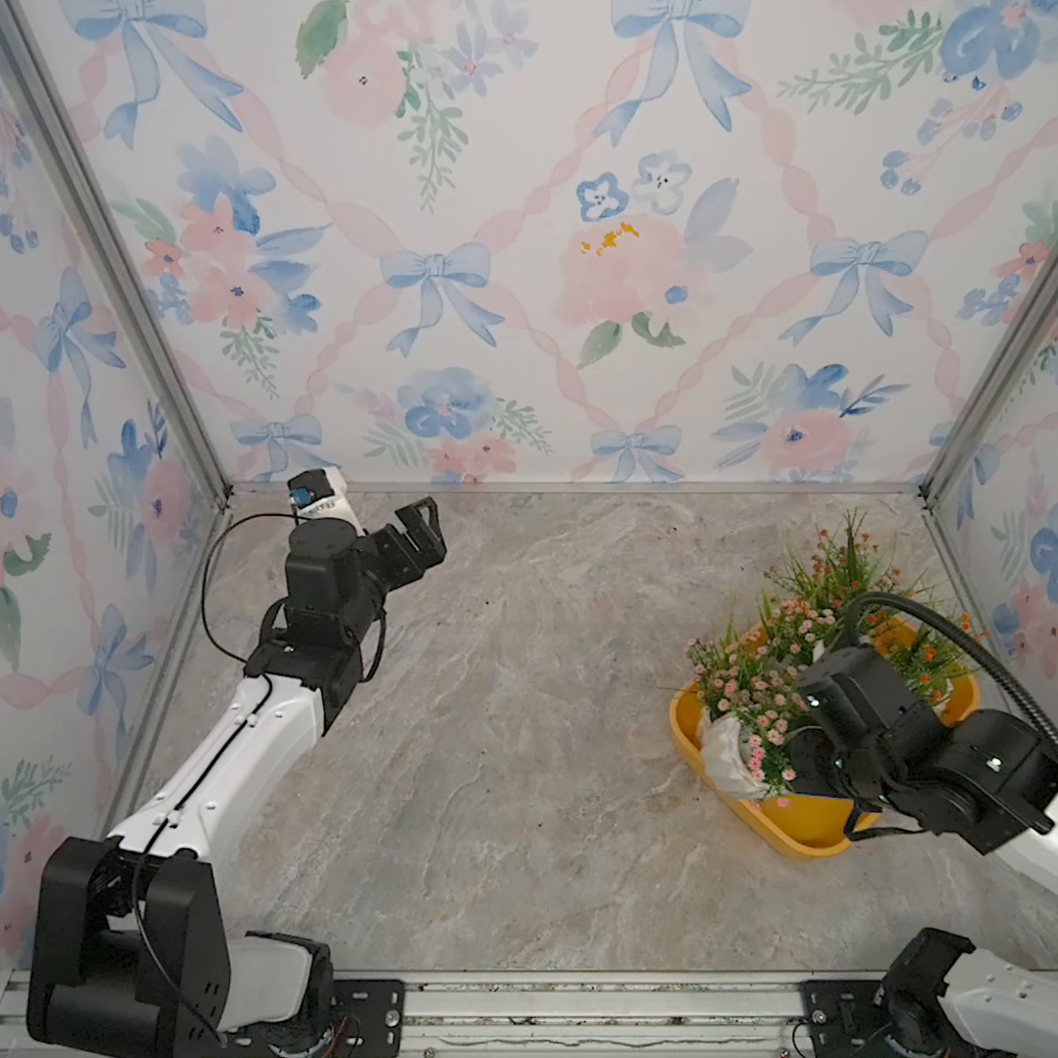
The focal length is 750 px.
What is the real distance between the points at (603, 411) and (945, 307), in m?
0.486
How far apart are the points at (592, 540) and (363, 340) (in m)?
0.445
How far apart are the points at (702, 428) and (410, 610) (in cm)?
53.5
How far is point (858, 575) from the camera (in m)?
0.925
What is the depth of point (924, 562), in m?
1.140
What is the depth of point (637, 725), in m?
0.968
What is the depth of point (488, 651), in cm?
103.5
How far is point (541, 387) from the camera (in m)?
1.118
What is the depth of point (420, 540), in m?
0.754
